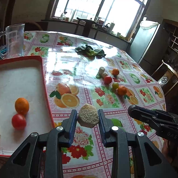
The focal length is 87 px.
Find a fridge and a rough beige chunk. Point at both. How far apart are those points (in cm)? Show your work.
Fridge: at (146, 43), depth ≈ 116.2 cm
Rough beige chunk: at (88, 117), depth ≈ 10.5 cm
Gap across the image ≈ 140.4 cm
Depth gap = 116.2 - 10.5 = 105.7 cm
Distance = √(gap across the image² + depth gap²) = √(140.4² + 105.7²) = 175.7 cm
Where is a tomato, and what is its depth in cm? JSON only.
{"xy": [18, 121], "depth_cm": 11.4}
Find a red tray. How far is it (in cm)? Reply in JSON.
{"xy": [32, 85], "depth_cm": 20.9}
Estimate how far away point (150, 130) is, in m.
0.223
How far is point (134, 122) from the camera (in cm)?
23.2
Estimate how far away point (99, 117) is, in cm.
10.8
